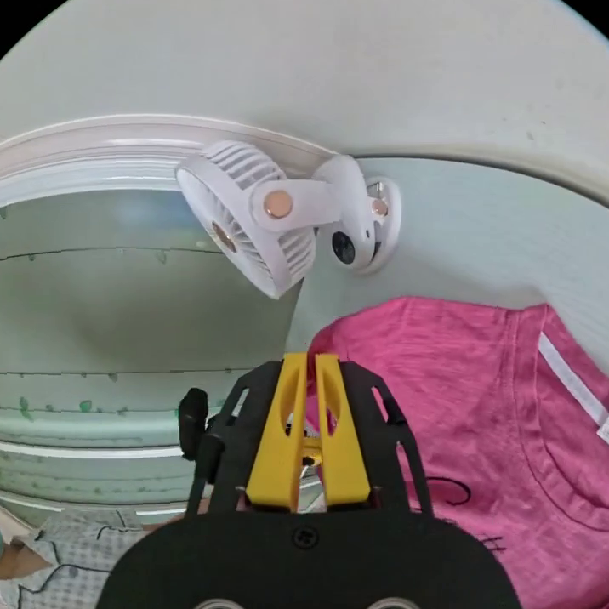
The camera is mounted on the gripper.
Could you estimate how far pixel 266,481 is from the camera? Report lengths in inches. 2.1 inches.
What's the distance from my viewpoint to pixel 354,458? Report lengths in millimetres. 60 millimetres.
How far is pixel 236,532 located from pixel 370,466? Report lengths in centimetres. 4.2 centimetres.
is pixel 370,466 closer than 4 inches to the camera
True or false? True.
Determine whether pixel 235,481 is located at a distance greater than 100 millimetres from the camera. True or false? False.
